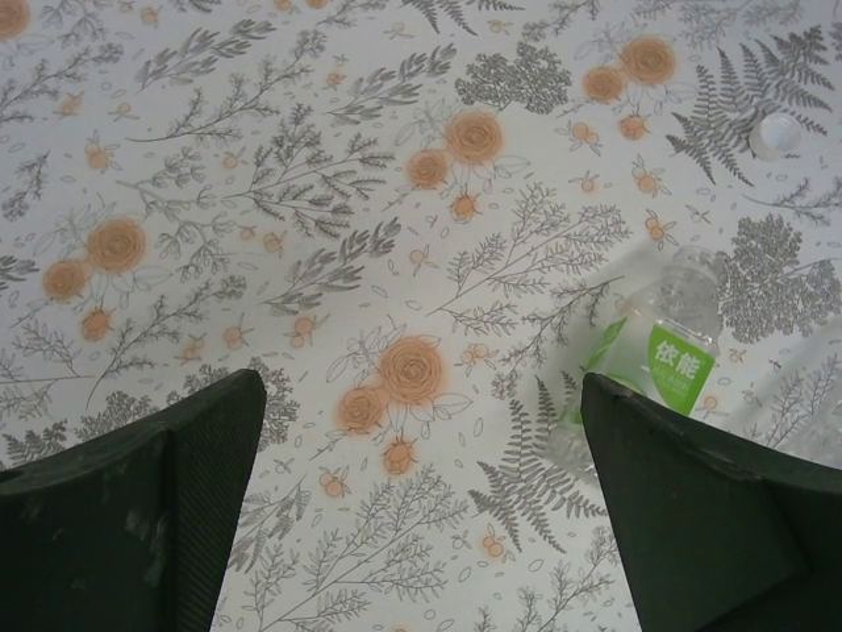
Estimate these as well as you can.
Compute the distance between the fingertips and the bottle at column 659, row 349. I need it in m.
The gap is 0.196 m.

